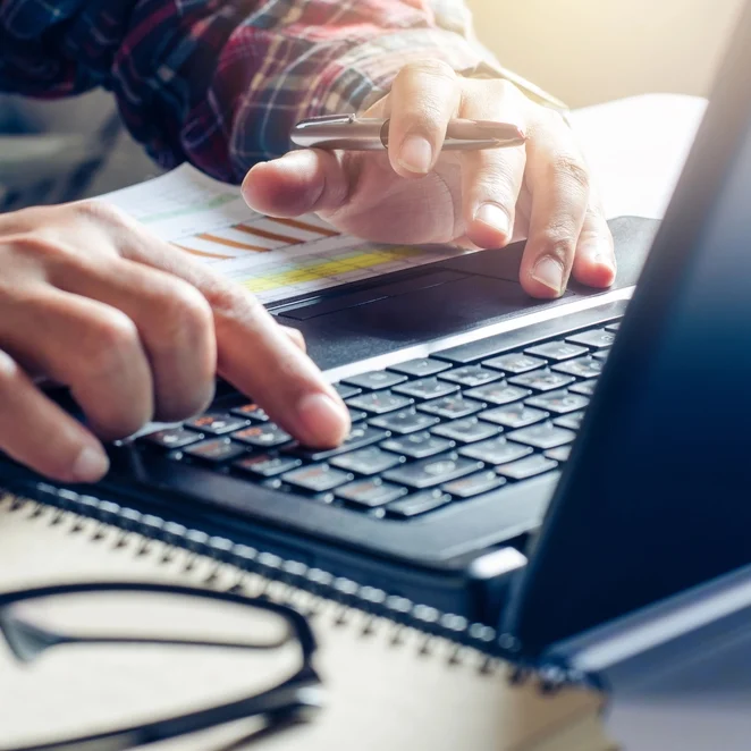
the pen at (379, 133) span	14.0 centimetres
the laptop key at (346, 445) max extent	4.3 centimetres
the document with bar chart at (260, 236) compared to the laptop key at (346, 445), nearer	the laptop key
